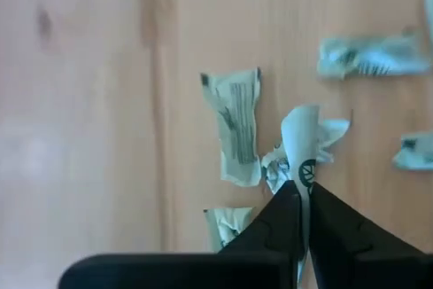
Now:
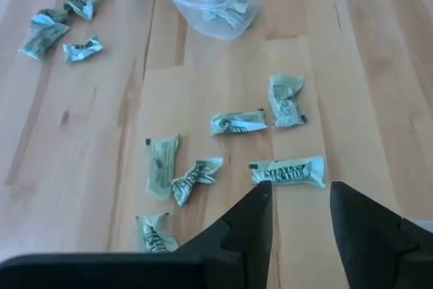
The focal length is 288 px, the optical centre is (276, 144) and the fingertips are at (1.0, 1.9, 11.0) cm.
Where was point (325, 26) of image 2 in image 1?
out of view
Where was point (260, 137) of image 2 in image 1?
[405, 82]
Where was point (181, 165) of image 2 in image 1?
[266, 124]
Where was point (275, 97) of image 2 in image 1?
out of view
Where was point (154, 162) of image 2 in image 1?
[221, 118]
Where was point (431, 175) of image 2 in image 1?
out of view
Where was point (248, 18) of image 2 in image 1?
out of view
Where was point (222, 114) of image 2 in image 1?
[342, 37]
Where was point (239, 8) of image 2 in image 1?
out of view
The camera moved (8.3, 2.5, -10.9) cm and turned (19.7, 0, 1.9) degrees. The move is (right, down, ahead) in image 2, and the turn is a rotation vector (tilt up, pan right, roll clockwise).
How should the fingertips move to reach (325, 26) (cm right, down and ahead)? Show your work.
Match in image 1: out of view, so can't triangulate
Depth by eye ≈ 32.6 cm
Right of the camera = (x − centre x) × depth / focal length = (325 − 276) × 32.6 / 288 = 5.5 cm
Down from the camera = (y − centre y) × depth / focal length = (26 − 144) × 32.6 / 288 = -13.4 cm
Offset = (right, down, depth) − fingertips = (5.5, -13.4, 32.6) − (1.0, 1.9, 11.0) = (4.5, -15.3, 21.6) cm
Between the fingers? no
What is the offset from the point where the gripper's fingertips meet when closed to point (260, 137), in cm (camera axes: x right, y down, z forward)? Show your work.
Match in image 1: (405, 82)
Lens distortion: small
With the camera's turn undone = (405, 82) rotated by (-19.7, 0, -1.9) degrees = (402, 178)
Parallax in x = 402 − 260 = 142 px
Pixels from centre = 402 − 276 = 126 px
Depth = (focal length × move right − pixels from centre × move ahead) / parallax = (288 × 8.3 − 126 × (-10.9)) / 142 = (2390.4 − (-1373.4)) / 142 = 3763.8 / 142 = 26.5 cm
Right of the camera = (x − centre x) × depth / focal length = (260 − 276) × 26.5 / 288 = -1.5 cm
Down from the camera = (y − centre y) × depth / focal length = (137 − 144) × 26.5 / 288 = -0.6 cm
Offset = (right, down, depth) − fingertips = (-1.5, -0.6, 26.5) − (1.0, 1.9, 11.0) = (-2.5, -2.5, 15.5) cm
Between the fingers? no
